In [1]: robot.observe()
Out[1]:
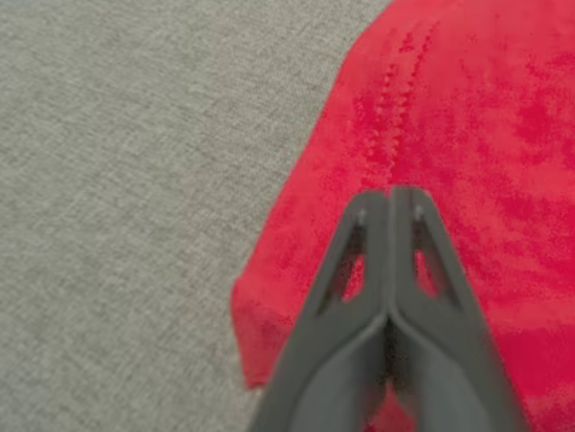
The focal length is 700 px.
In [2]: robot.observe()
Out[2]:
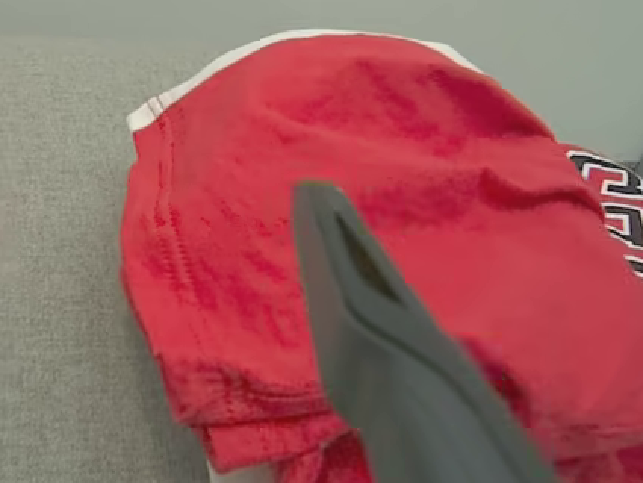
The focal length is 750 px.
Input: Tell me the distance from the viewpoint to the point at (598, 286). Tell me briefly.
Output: Roughly 240mm.
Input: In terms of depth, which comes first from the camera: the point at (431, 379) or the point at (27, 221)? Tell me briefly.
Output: Looks like the point at (431, 379).
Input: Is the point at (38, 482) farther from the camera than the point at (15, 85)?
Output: no
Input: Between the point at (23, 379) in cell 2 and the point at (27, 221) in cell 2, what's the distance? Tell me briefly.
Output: They're about 74mm apart.
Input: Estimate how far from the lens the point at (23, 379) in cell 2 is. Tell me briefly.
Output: Around 223mm.
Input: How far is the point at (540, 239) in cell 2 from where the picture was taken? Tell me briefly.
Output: It's 253mm away.
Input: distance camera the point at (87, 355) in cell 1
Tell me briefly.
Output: Somewhere near 151mm.
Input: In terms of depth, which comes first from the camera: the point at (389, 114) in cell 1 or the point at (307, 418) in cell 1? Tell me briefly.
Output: Looks like the point at (307, 418) in cell 1.
